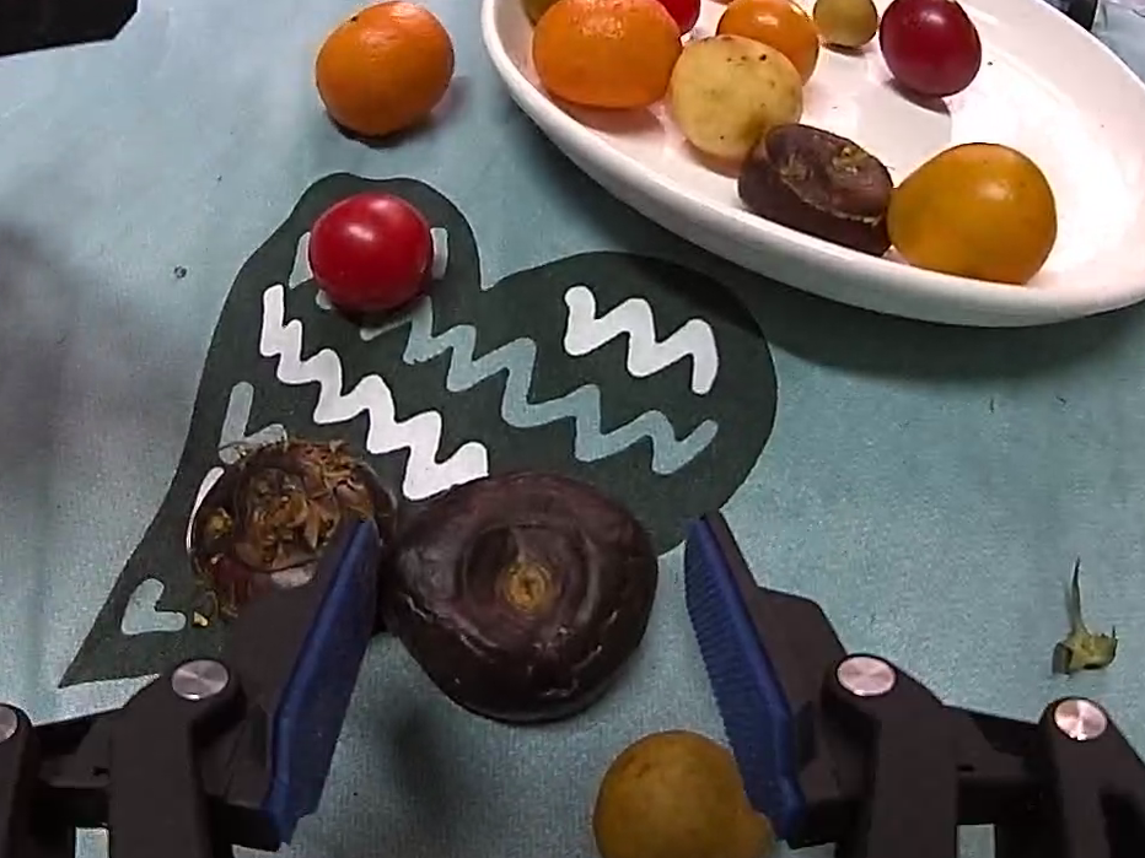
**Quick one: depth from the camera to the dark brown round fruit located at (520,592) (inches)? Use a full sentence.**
The dark brown round fruit located at (520,592) is at a depth of 4.7 in.

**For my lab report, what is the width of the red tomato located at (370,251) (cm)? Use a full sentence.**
The red tomato located at (370,251) measures 3.1 cm across.

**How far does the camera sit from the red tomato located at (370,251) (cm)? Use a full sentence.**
The range from the camera to the red tomato located at (370,251) is 17.4 cm.

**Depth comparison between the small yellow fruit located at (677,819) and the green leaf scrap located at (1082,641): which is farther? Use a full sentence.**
Of the small yellow fruit located at (677,819) and the green leaf scrap located at (1082,641), the camera is farther from the green leaf scrap.

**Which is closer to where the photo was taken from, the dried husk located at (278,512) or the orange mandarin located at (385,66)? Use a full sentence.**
When the dried husk located at (278,512) and the orange mandarin located at (385,66) are compared by distance to the camera, the closer is the dried husk.

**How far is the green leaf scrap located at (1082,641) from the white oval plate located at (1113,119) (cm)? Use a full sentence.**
Between the green leaf scrap located at (1082,641) and the white oval plate located at (1113,119), the distance is 21.3 cm.

